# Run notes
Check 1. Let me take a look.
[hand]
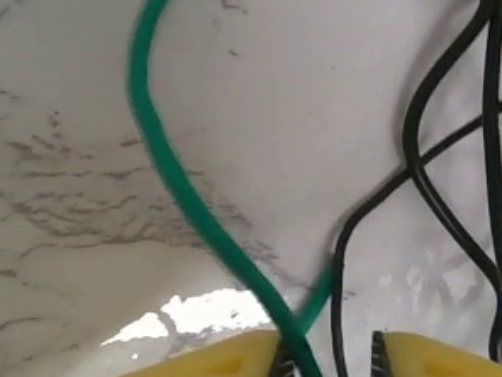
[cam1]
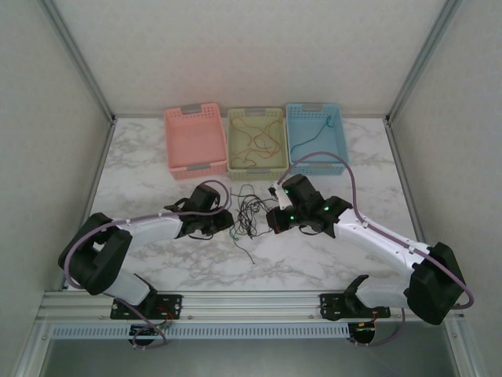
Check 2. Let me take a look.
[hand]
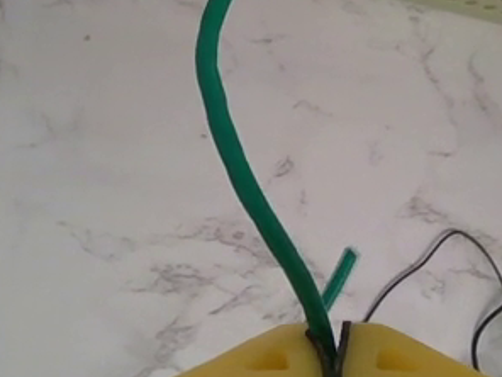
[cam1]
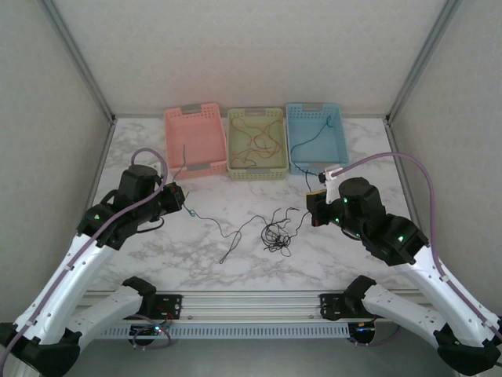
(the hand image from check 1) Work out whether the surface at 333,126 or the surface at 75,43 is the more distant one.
The surface at 333,126.
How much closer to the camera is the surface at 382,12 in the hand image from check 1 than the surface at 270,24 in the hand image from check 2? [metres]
0.259m.
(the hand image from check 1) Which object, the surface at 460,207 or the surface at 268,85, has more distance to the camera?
The surface at 460,207.
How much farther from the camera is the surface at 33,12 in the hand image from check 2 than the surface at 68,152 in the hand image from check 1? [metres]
0.233m.
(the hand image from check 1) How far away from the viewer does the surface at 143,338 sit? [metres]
Around 0.104m.
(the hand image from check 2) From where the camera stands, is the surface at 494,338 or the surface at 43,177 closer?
The surface at 43,177.
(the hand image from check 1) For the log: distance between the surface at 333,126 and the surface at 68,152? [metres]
Around 0.042m.
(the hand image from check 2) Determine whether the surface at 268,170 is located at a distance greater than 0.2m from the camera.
Yep.
